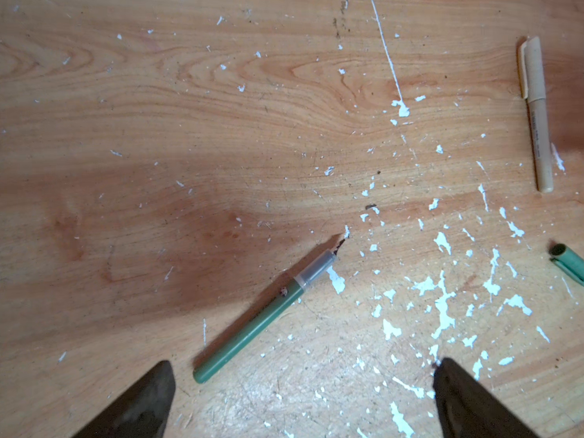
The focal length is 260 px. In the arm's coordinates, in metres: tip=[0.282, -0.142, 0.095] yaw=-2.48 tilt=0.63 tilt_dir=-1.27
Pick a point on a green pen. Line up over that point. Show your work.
Green pen: pixel (291, 292)
Where the gripper would land: (268, 324)
Error right in the picture ~ 0.014 m
Error up in the picture ~ 0.018 m
Picture right, in the arm's axes = (cos(yaw), sin(yaw)) = (cos(-2.48), sin(-2.48)) = (-0.789, -0.614)
Picture up, in the arm's axes = (-sin(yaw), cos(yaw)) = (0.614, -0.789)
Move = error right * picture right + error up * picture up = 0.014 * (-0.789, -0.614) + 0.018 * (0.614, -0.789) = (0.000, -0.023) m
Goal = tip + move = (0.282, -0.142) + (0.000, -0.023) = (0.282, -0.165) m
Distance to move = sqrt(0.000**2 + (-0.023)**2) = 0.023 m
Lined up before the move (within 0.02 m)? 0.023 >= 0.02, so no
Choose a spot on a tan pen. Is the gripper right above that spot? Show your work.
Tan pen: pixel (531, 62)
Where the gripper would land: (268, 324)
Error right in the picture ~ 0.244 m
Error up in the picture ~ 0.209 m
Picture right, in the arm's axes = (cos(yaw), sin(yaw)) = (cos(-2.48), sin(-2.48)) = (-0.789, -0.614)
Picture up, in the arm's axes = (-sin(yaw), cos(yaw)) = (0.614, -0.789)
Move = error right * picture right + error up * picture up = 0.244 * (-0.789, -0.614) + 0.209 * (0.614, -0.789) = (-0.064, -0.315) m
Goal = tip + move = (0.282, -0.142) + (-0.064, -0.315) = (0.218, -0.457) m
Distance to move = sqrt((-0.064)**2 + (-0.315)**2) = 0.321 m
Lined up (within 0.02 m)? 0.321 >= 0.02, so no
